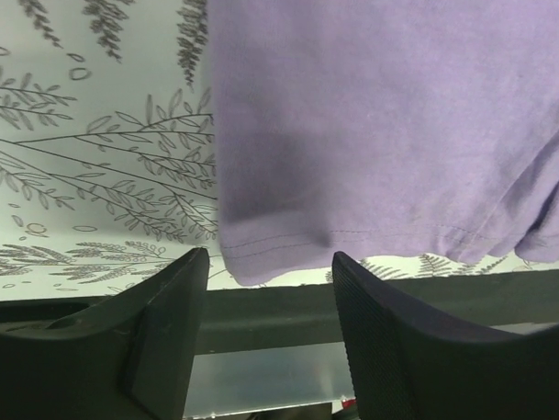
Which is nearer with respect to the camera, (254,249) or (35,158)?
(35,158)

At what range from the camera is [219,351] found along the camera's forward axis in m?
0.294

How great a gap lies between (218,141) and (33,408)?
79mm

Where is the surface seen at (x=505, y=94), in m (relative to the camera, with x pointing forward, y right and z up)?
(0.111, 0.069, 0.035)

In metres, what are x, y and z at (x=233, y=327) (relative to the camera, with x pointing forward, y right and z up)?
(0.251, -0.032, -0.082)

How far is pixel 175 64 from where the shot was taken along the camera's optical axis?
8.8 cm

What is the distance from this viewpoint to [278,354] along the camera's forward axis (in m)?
0.329

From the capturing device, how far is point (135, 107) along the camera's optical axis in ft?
0.314

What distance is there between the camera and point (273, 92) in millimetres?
97

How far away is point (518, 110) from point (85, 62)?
128 millimetres

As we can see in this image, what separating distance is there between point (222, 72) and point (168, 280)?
0.060 meters

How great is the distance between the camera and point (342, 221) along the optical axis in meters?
0.145

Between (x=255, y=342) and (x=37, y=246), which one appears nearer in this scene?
(x=37, y=246)

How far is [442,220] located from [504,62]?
0.068 m

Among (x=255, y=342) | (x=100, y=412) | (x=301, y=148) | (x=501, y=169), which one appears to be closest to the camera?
(x=100, y=412)

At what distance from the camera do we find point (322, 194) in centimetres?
13.1

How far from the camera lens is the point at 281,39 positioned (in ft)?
0.282

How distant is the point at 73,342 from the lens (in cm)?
5.1

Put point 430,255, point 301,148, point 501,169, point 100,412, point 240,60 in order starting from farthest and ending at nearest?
point 430,255, point 501,169, point 301,148, point 240,60, point 100,412

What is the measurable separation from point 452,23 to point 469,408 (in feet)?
0.278

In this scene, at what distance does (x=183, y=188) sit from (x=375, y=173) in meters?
0.067

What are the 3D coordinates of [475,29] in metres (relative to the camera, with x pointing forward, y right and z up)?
(0.092, 0.050, 0.046)

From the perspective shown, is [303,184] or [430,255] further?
[430,255]
